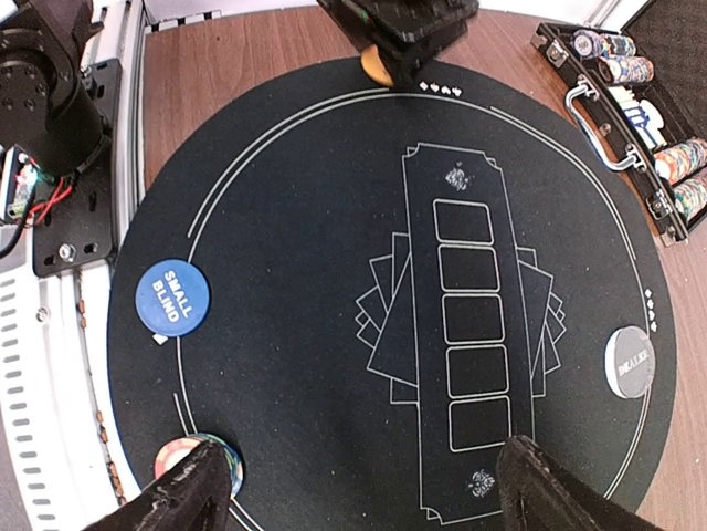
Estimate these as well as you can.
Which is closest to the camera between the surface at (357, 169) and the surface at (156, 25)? surface at (357, 169)
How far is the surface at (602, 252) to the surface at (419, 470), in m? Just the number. 0.239
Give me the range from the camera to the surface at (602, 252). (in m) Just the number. 0.286
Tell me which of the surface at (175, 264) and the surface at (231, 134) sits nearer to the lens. surface at (175, 264)
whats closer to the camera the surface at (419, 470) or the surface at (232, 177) surface at (419, 470)
